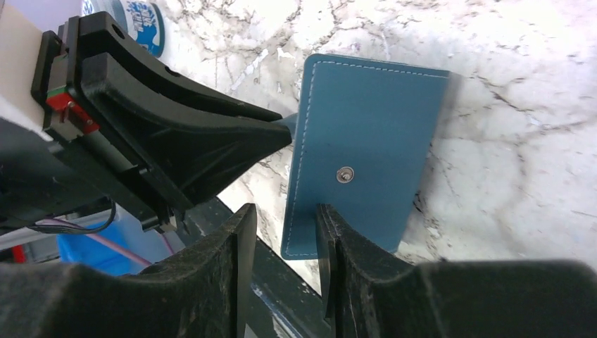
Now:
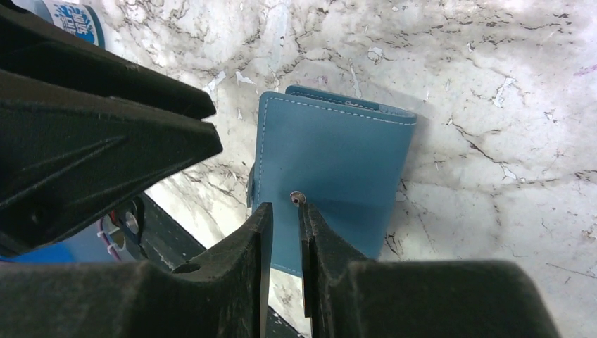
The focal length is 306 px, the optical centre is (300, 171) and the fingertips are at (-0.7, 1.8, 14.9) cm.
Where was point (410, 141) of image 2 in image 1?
[442, 96]
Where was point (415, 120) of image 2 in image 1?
[448, 74]
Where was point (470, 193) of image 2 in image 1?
[494, 145]
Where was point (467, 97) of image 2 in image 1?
[492, 49]
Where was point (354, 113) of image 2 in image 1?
[395, 70]
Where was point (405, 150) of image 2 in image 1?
[438, 106]
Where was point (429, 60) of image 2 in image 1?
[456, 17]
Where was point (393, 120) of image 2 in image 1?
[432, 73]
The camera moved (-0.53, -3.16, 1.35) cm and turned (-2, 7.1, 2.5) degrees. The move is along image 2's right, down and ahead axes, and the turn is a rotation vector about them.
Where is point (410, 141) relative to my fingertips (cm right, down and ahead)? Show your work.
Match in image 1: (442, 96)
Lens distortion: small
Corrected for the turn = (442, 96) rotated by (2, -7.1, -2.5) degrees = (396, 83)
Parallax in y = 83 − 141 = -58 px
Pixels from centre = 83 − 171 = -88 px
Depth = (focal length × move down − pixels from centre × move ahead) ÷ parallax = (306 × (-3.16) − (-88) × 1.35) ÷ (-58) = (-966.96 − (-118.8)) ÷ (-58) = -848.16 ÷ (-58) = 14.6 cm
Right of the camera = (x − centre x) × depth ÷ focal length = (410 − 300) × 14.6 ÷ 306 = 5.2 cm
Down from the camera = (y − centre y) × depth ÷ focal length = (141 − 171) × 14.6 ÷ 306 = -1.4 cm
From the fingertips = (right, down, depth) − fingertips = (5.2, -1.4, 14.6) − (-0.7, 1.8, 14.9) = (5.9, -3.2, -0.3) cm
Between the fingers? no
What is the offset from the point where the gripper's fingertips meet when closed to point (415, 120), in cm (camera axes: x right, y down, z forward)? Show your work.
Match in image 1: (448, 74)
Lens distortion: small
Corrected for the turn = (448, 74) rotated by (2, -7.1, -2.5) degrees = (401, 62)
Parallax in y = 62 − 120 = -58 px
Pixels from centre = 62 − 171 = -109 px
Depth = (focal length × move down − pixels from centre × move ahead) ÷ parallax = (306 × (-3.16) − (-109) × 1.35) ÷ (-58) = (-966.96 − (-147.15)) ÷ (-58) = -819.81 ÷ (-58) = 14.1 cm
Right of the camera = (x − centre x) × depth ÷ focal length = (415 − 300) × 14.1 ÷ 306 = 5.3 cm
Down from the camera = (y − centre y) × depth ÷ focal length = (120 − 171) × 14.1 ÷ 306 = -2.4 cm
From the fingertips = (right, down, depth) − fingertips = (5.3, -2.4, 14.1) − (-0.7, 1.8, 14.9) = (6.0, -4.2, -0.8) cm
Between the fingers? no
